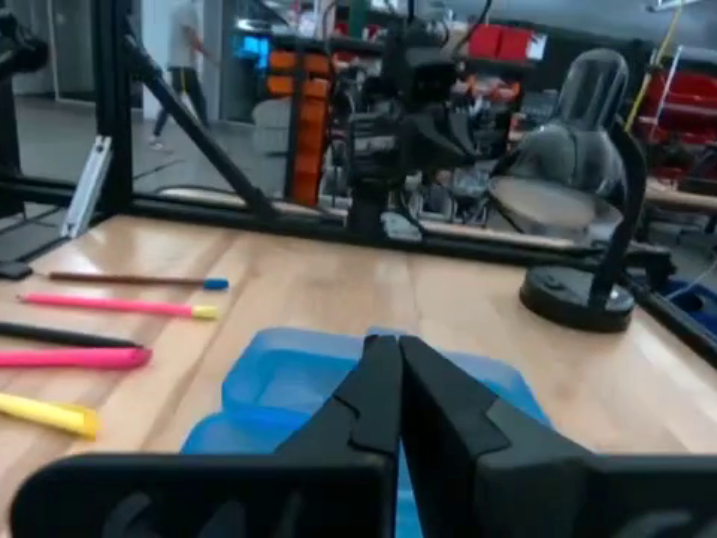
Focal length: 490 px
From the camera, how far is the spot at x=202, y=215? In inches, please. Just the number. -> 26.5
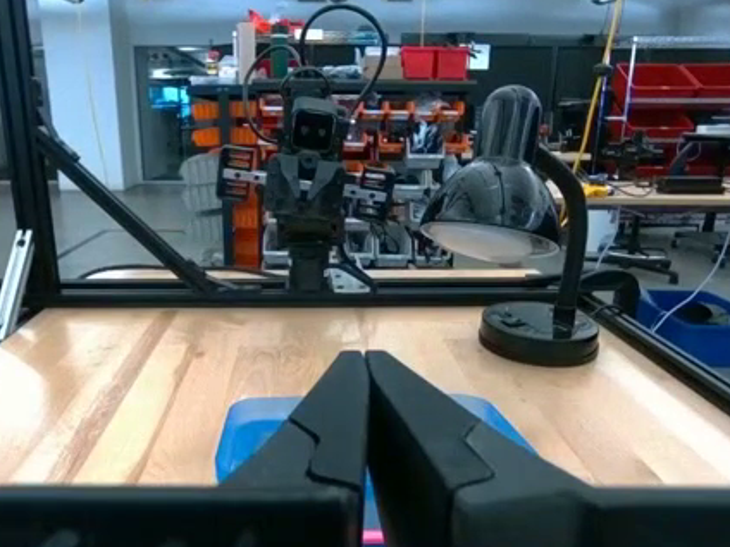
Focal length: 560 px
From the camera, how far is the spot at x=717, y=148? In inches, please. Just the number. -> 133.1
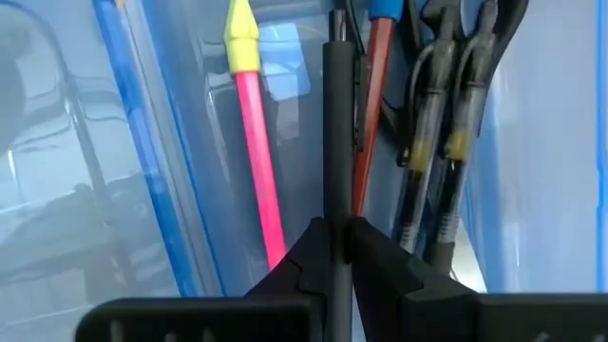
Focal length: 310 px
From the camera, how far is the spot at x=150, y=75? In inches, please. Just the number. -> 4.6
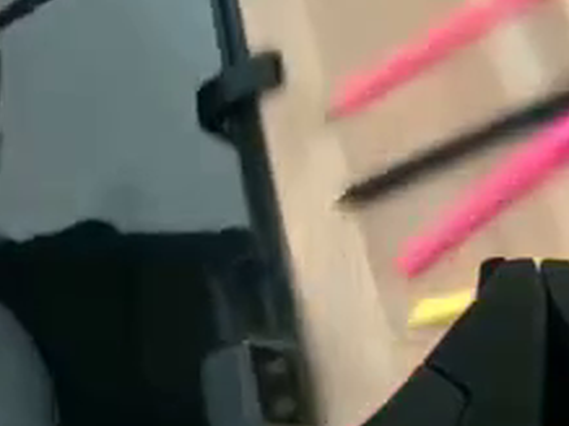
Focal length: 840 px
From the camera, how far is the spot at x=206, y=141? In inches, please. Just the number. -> 19.7
